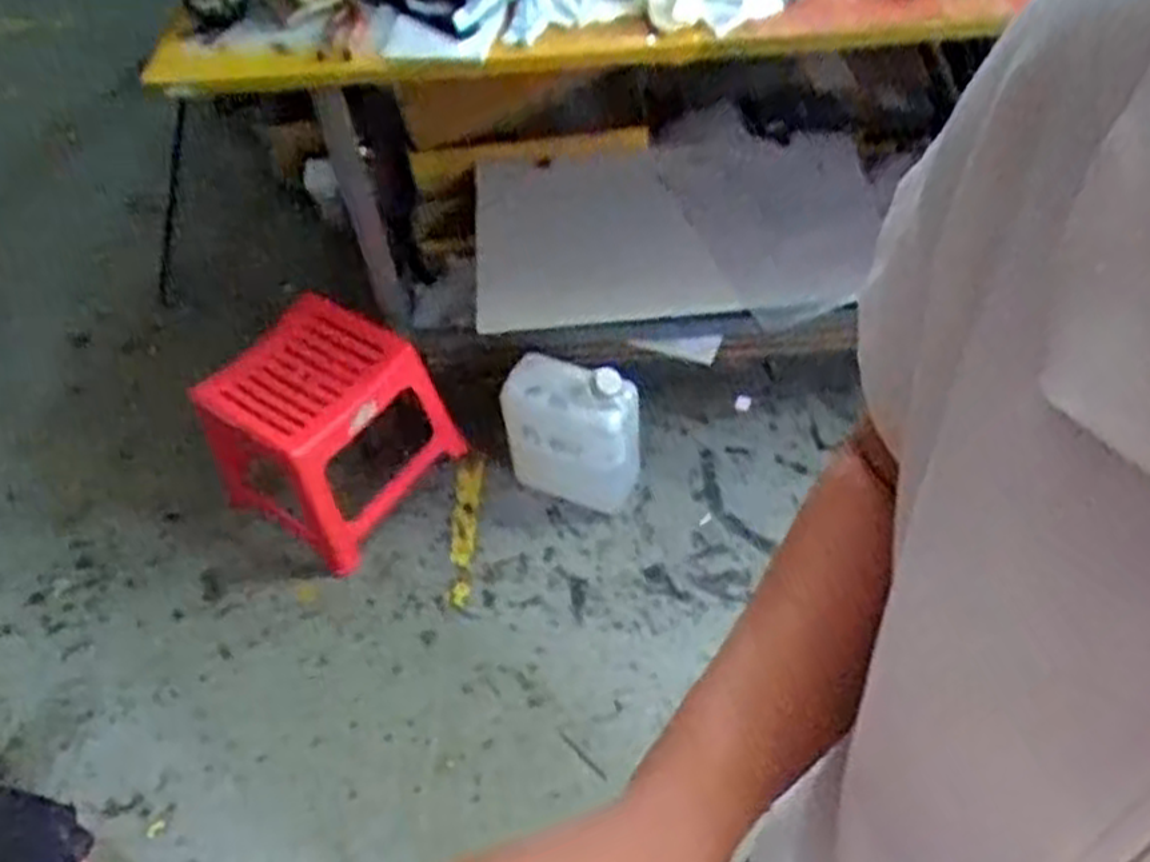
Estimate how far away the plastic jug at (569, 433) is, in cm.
153.9
